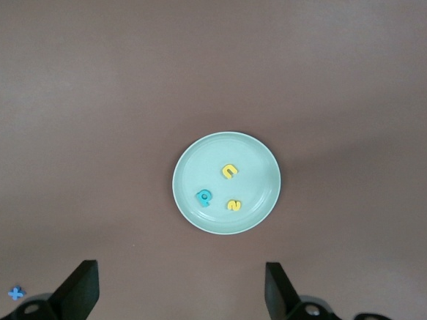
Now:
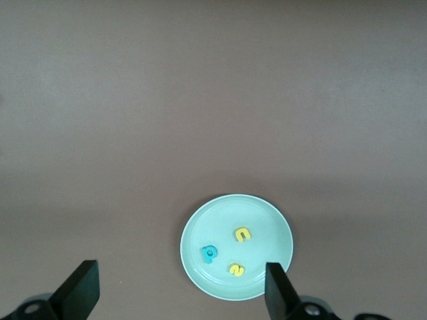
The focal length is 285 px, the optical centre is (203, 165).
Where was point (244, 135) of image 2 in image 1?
[202, 75]
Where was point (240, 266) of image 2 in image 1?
[236, 201]
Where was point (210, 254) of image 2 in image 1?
[205, 197]
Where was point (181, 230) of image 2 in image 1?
[170, 183]
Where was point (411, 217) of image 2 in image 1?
[388, 108]
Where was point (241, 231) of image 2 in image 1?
[227, 168]
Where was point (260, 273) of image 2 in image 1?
[256, 202]
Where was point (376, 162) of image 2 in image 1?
[340, 64]
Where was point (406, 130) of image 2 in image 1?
[362, 22]
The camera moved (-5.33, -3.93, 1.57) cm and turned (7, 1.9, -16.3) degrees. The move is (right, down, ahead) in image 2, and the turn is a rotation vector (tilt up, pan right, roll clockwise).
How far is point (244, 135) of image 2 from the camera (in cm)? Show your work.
Match in image 1: (202, 75)
Lens distortion: small
Corrected for the turn = (202, 75) rotated by (-7, -1.9, 16.3) degrees = (213, 114)
Disparity in x = 213 - 244 = -31 px
Pixels from centre = 213 - 203 = 10 px
Depth = (focal length * move right - pixels from centre * move ahead) / disparity = (285 * (-5.33) - 10 * 1.57) / (-31) = (-1519.05 - 15.7) / (-31) = -1534.75 / (-31) = 49.5 cm
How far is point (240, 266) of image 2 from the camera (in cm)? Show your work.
Match in image 1: (236, 201)
Lens distortion: small
Corrected for the turn = (236, 201) rotated by (-7, -1.9, 16.3) degrees = (211, 243)
Disparity in x = 211 - 240 = -29 px
Pixels from centre = 211 - 203 = 8 px
Depth = (focal length * move right - pixels from centre * move ahead) / disparity = (285 * (-5.33) - 8 * 1.57) / (-29) = (-1519.05 - 12.56) / (-29) = -1531.61 / (-29) = 52.8 cm
